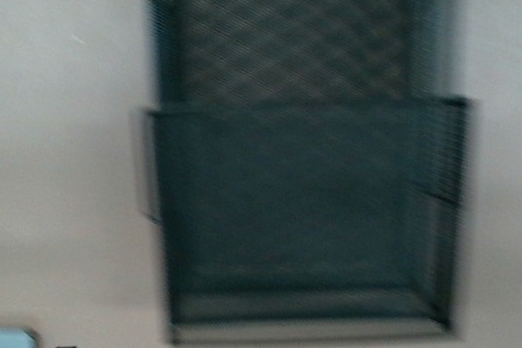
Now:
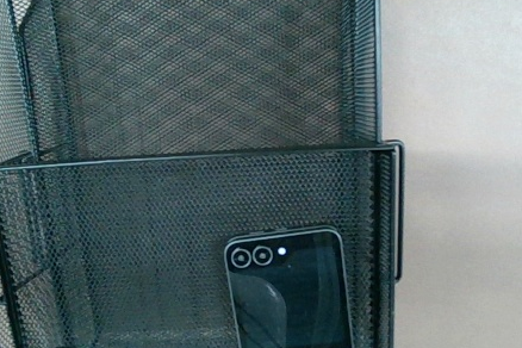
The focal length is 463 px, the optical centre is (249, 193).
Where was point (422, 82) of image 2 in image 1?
[473, 61]
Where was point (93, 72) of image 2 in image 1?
[208, 46]
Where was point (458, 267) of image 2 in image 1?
[497, 215]
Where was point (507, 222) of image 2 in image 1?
out of view
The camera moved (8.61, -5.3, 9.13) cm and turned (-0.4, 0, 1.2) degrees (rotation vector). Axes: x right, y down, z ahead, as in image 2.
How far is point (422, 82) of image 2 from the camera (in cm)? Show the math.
Match in image 1: (473, 61)
Lens distortion: small
Without the rotation = (473, 61) rotated by (0.4, 0, -1.2) degrees = (471, 53)
Parallax in x = 471 − 422 = 49 px
Pixels from centre = 471 − 249 = 222 px
Depth = (focal length × move right − pixels from centre × move ahead) ÷ parallax = (463 × 8.61 − 222 × 9.13) ÷ 49 = (3986.43 − 2026.86) ÷ 49 = 1959.57 ÷ 49 = 40.0 cm
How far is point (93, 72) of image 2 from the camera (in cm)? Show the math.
Match in image 1: (208, 46)
Lens distortion: small
Without the rotation = (208, 46) rotated by (0.4, 0, -1.2) degrees = (205, 43)
Parallax in x = 205 − 93 = 112 px
Pixels from centre = 205 − 249 = -44 px
Depth = (focal length × move right − pixels from centre × move ahead) ÷ parallax = (463 × 8.61 − (-44) × 9.13) ÷ 112 = (3986.43 − (-401.72)) ÷ 112 = 4388.15 ÷ 112 = 39.2 cm
